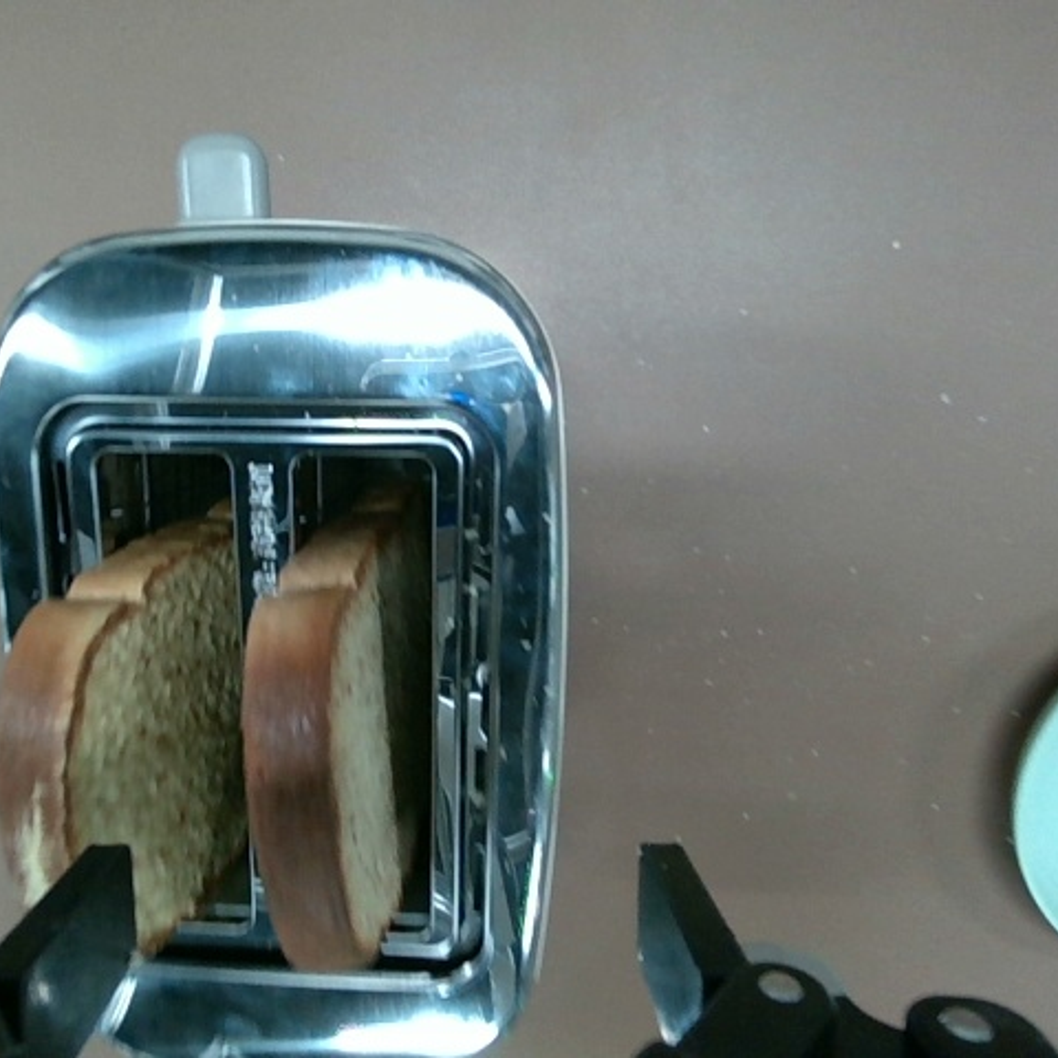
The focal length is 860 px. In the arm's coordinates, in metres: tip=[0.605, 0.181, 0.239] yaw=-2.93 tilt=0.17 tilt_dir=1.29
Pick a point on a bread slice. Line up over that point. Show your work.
Bread slice: pixel (336, 699)
Where the gripper would land: (425, 710)
Offset right in the image ≈ -0.016 m
Offset up in the image ≈ 0.020 m
Image right, in the arm's axes = (cos(yaw), sin(yaw)) = (cos(-2.93), sin(-2.93)) = (-0.978, -0.210)
Image up, in the arm's axes = (-sin(yaw), cos(yaw)) = (0.210, -0.978)
Move = offset right * image right + offset up * image up = -0.016 * (-0.978, -0.210) + 0.020 * (0.210, -0.978) = (0.020, -0.016) m
New position = tip + move = (0.605, 0.181) + (0.020, -0.016) = (0.625, 0.165) m
Distance to move = sqrt(0.020^2 + (-0.016)^2) = 0.026 m
Lined up to begin with (within 0.02 m)? 0.026 >= 0.02, so no
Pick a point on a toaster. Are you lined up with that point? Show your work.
Toaster: pixel (267, 364)
Where the gripper would land: (425, 710)
Offset right in the image ≈ -0.038 m
Offset up in the image ≈ 0.092 m
Image right, in the arm's axes = (cos(yaw), sin(yaw)) = (cos(-2.93), sin(-2.93)) = (-0.978, -0.210)
Image up, in the arm's axes = (-sin(yaw), cos(yaw)) = (0.210, -0.978)
Move = offset right * image right + offset up * image up = -0.038 * (-0.978, -0.210) + 0.092 * (0.210, -0.978) = (0.056, -0.082) m
New position = tip + move = (0.605, 0.181) + (0.056, -0.082) = (0.661, 0.099) m
Distance to move = sqrt(0.056^2 + (-0.082)^2) = 0.099 m
Lined up (within 0.02 m)? 0.099 >= 0.02, so no
